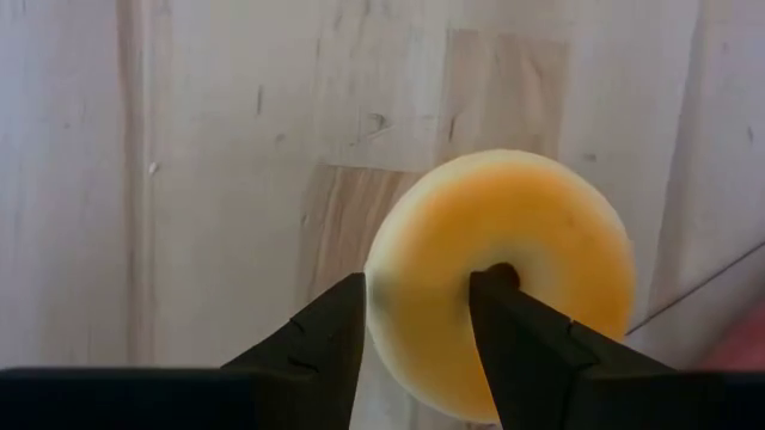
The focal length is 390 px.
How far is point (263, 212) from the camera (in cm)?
12.5
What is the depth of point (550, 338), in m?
0.068
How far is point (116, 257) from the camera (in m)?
0.123
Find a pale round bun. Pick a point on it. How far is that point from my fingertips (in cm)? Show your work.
Where the fingertips would meet: at (421, 286), depth ~ 11.0 cm
Pale round bun: at (500, 208), depth ~ 11.0 cm
Ahead = object depth - fingertip depth = 11.0 - 11.0 = 0.0 cm
Right of the fingertips ~ 2.2 cm
Down from the fingertips ~ -2.2 cm
Straight-line distance = sqrt(ahead**2 + right**2 + down**2) = sqrt(0.0**2 + 2.2**2 + (-2.2)**2) = 3.1 cm
